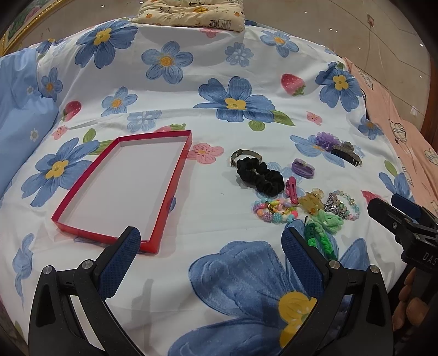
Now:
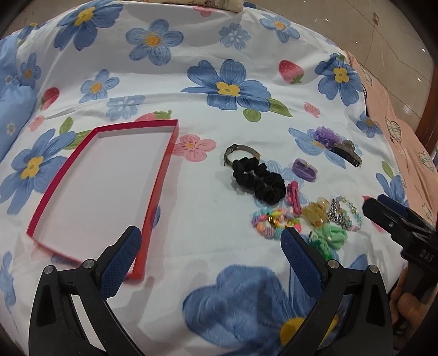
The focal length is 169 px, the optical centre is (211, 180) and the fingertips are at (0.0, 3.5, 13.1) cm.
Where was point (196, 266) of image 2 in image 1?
[203, 241]
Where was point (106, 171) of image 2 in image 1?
[129, 172]
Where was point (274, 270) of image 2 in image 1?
[270, 243]
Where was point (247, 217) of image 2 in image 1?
[248, 205]
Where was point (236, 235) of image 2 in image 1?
[238, 219]
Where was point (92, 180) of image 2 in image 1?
[115, 179]
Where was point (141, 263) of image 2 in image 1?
[157, 241]
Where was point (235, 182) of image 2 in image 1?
[240, 179]
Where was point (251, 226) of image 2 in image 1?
[252, 212]
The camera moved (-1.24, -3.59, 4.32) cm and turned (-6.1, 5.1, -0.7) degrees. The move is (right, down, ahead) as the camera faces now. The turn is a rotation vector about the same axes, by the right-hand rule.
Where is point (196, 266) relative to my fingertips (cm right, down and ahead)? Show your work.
Same point in image 1: (203, 241)
Lens distortion: too large to triangulate
Estimated depth ≈ 16.0 cm
Right of the camera ≈ -1.5 cm
Down from the camera ≈ 9.0 cm
Offset = (right, down, depth) − fingertips = (-1.5, 9.0, 16.0) − (0.0, 3.5, 13.1) = (-1.5, 5.5, 2.9) cm
Would the fingertips close on that exact spot? no
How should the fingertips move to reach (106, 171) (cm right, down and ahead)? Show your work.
Same point in image 1: (129, 172)
Lens distortion: noticeable, but triangulation still works here
Corrected for the turn = (129, 172) rotated by (6.1, -5.1, 0.7) degrees = (109, 152)
Disparity in y = 152 − 171 = -19 px
Pixels from centre = 152 − 180 = -28 px
Depth = (focal length × move down − pixels from centre × move ahead) ÷ disparity = (169 × (-3.59) − (-28) × 4.32) ÷ (-19) = (-606.71 − (-120.96)) ÷ (-19) = -485.75 ÷ (-19) = 25.6 cm
Right of the camera ≈ -18.4 cm
Down from the camera ≈ -1.5 cm
Offset = (right, down, depth) − fingertips = (-18.4, -1.5, 25.6) − (0.0, 3.5, 13.1) = (-18.4, -5.0, 12.5) cm
Would the fingertips close on that exact spot? no
